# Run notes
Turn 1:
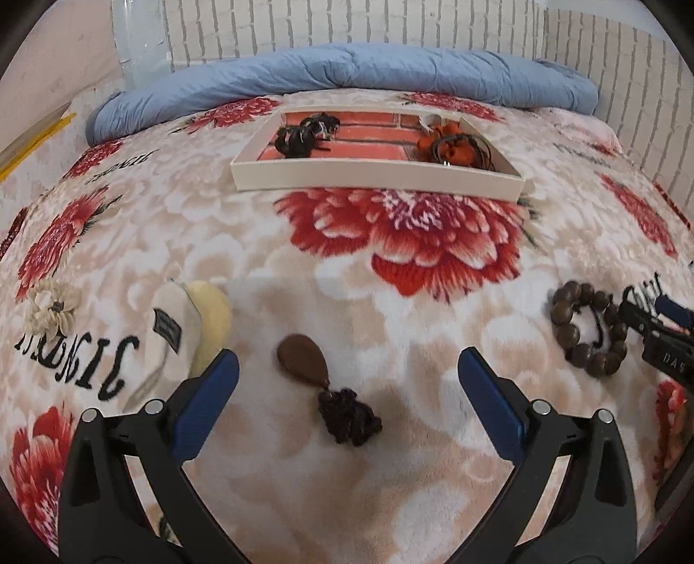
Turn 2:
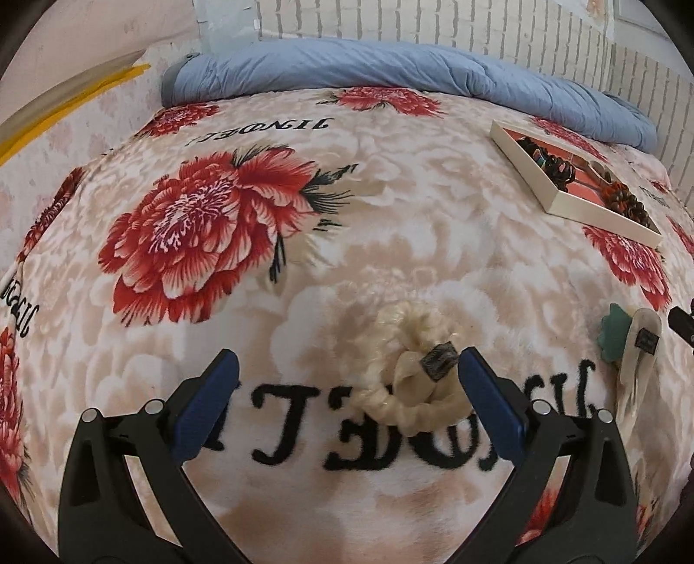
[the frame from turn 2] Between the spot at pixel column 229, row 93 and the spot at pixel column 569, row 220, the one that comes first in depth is the spot at pixel column 569, row 220.
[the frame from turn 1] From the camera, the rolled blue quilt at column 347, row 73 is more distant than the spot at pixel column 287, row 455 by 49.4cm.
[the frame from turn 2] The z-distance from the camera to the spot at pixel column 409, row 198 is 24.7cm.
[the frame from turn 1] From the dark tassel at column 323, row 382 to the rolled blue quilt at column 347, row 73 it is 79.2cm.
